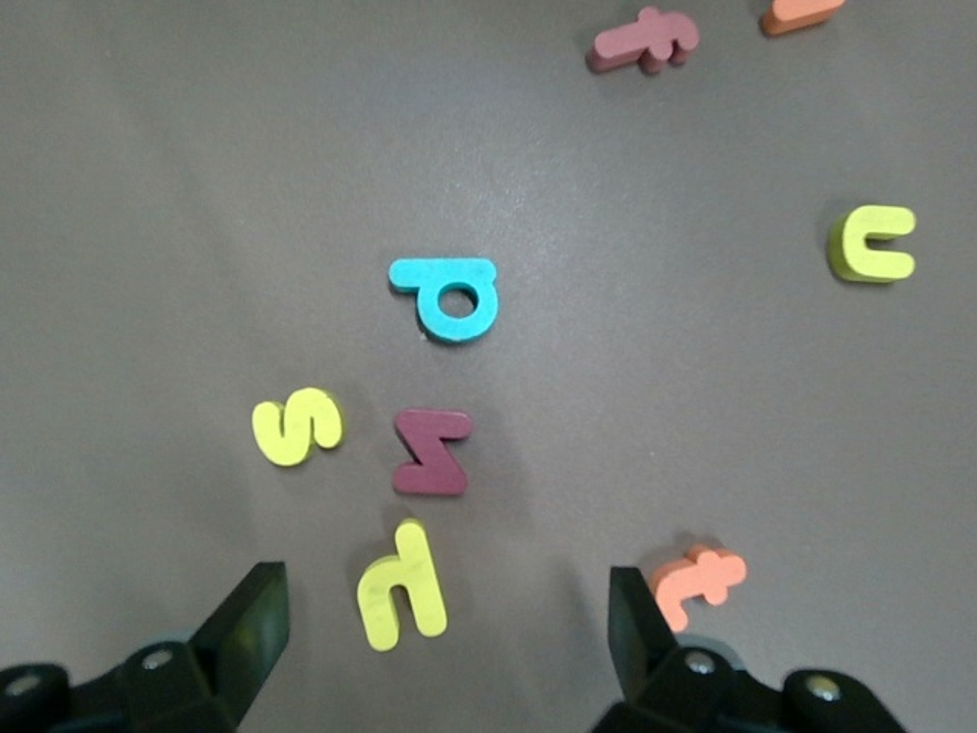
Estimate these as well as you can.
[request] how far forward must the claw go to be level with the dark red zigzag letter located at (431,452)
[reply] Approx. 1.3 centimetres.
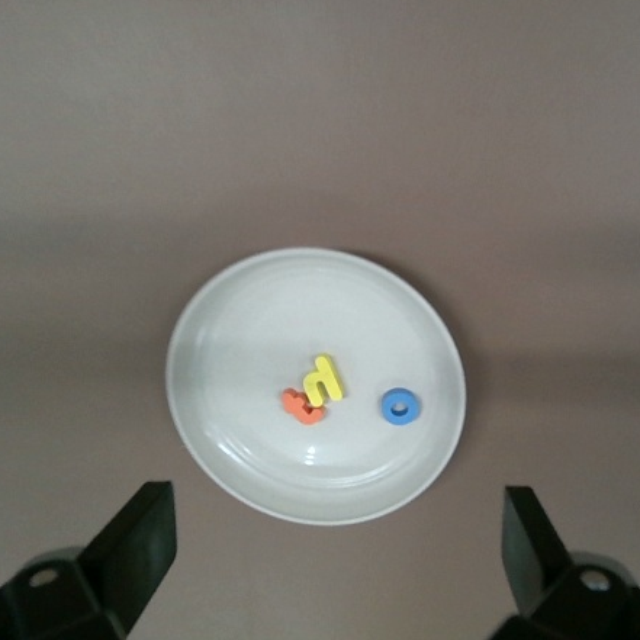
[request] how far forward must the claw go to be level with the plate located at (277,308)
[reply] Approx. 21.3 centimetres.
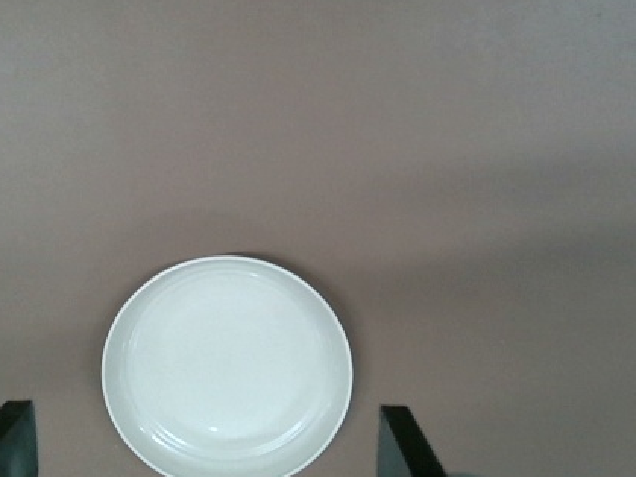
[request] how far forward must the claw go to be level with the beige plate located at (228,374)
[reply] Approx. 30.4 centimetres.
